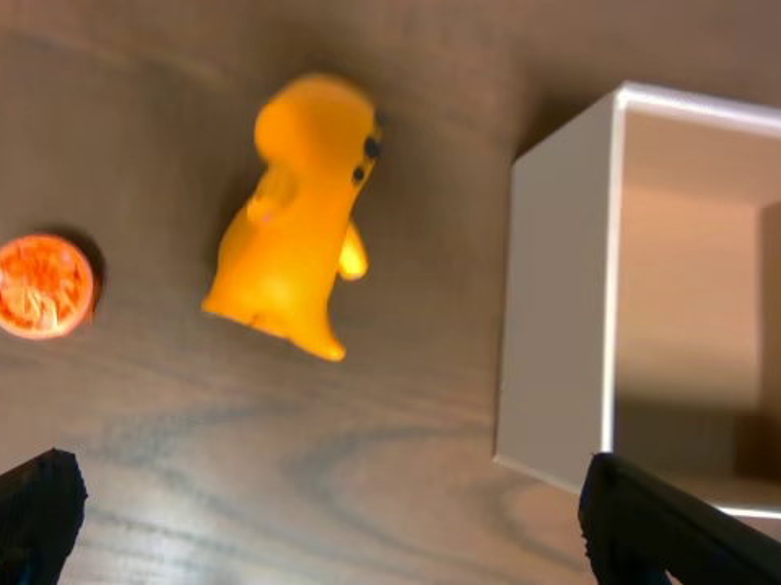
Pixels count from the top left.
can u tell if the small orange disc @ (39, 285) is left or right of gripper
For the small orange disc @ (39, 285), it's left.
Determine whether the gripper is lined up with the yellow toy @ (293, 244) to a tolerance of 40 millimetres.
Yes
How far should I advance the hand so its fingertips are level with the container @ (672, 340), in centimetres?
22.3 centimetres or so.
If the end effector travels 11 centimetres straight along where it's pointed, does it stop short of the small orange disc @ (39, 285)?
Yes
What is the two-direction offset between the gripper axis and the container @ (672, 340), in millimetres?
The alignment correction needed for the container @ (672, 340) in gripper coordinates is 226 millimetres to the right and 106 millimetres down.
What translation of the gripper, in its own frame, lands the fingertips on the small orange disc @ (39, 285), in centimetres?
Move 14.4 centimetres to the left, 4.1 centimetres down and 16.9 centimetres forward.
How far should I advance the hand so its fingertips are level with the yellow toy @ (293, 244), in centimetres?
16.0 centimetres more.
